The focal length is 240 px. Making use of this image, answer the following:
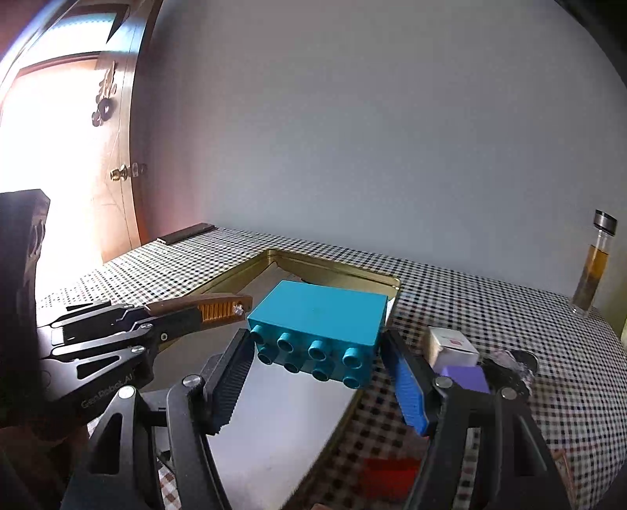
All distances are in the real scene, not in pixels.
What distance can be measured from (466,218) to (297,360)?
429 mm

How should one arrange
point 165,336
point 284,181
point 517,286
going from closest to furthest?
point 165,336, point 517,286, point 284,181

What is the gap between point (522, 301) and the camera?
317 mm

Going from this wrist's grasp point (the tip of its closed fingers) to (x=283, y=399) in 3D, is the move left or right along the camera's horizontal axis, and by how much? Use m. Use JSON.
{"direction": "left", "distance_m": 0.029}

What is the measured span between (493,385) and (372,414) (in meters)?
0.130

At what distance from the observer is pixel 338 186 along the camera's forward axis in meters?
0.481

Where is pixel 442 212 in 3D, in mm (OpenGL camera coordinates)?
(239, 109, -406)

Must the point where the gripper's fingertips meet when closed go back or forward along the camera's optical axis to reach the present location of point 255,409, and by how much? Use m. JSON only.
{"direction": "forward", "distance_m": 0.036}

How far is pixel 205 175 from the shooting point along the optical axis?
0.633 metres

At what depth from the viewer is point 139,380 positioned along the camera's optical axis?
8.3 centimetres

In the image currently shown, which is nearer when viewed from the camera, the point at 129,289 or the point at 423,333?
the point at 423,333

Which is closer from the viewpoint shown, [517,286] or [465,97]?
[465,97]

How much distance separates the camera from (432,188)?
0.399 metres

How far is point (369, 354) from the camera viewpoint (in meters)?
0.092

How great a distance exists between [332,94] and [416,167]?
0.231m

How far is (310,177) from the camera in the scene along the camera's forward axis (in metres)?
0.500

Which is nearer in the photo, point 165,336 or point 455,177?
point 165,336

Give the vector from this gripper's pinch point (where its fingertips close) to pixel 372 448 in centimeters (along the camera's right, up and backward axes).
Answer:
(4.0, -9.7, -1.1)

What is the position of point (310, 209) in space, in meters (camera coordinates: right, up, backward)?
(-0.015, 0.134, -0.531)

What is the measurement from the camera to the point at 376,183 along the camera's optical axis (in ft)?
1.457

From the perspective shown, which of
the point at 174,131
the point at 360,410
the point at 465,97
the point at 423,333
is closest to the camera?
the point at 360,410

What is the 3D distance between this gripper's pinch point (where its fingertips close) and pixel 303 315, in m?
0.026

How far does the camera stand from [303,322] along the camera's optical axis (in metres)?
0.106

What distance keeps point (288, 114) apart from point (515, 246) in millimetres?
558

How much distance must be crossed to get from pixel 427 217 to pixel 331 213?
0.204m

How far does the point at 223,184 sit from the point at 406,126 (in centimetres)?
49.5

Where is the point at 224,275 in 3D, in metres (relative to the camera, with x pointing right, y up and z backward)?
(-0.113, -0.007, -0.280)
